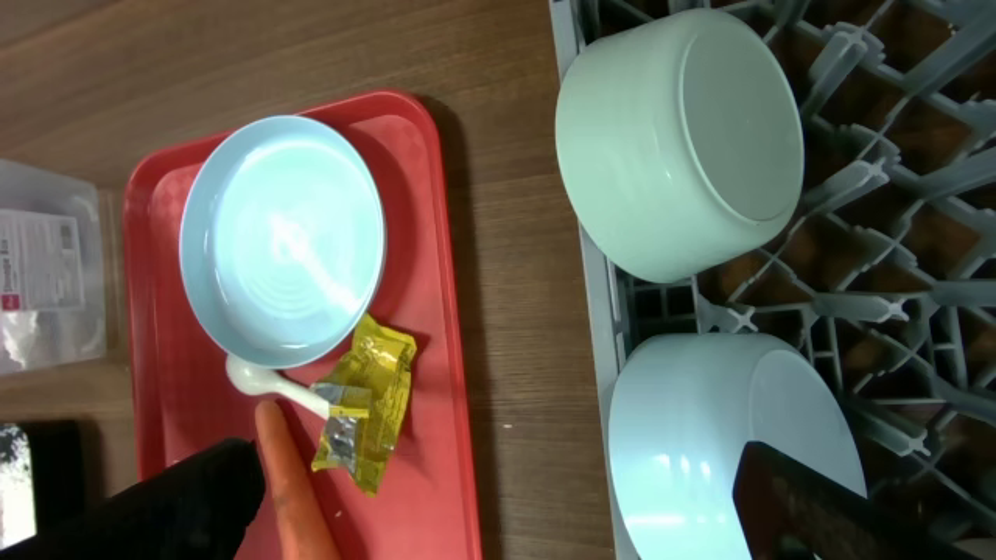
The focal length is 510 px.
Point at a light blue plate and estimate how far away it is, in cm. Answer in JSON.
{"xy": [282, 227], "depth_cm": 38.5}
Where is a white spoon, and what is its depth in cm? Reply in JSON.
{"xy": [254, 380], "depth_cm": 38.2}
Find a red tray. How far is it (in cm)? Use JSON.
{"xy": [413, 523], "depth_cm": 34.7}
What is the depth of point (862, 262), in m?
0.252
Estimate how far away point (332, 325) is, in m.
0.368
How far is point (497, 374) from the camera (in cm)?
33.3
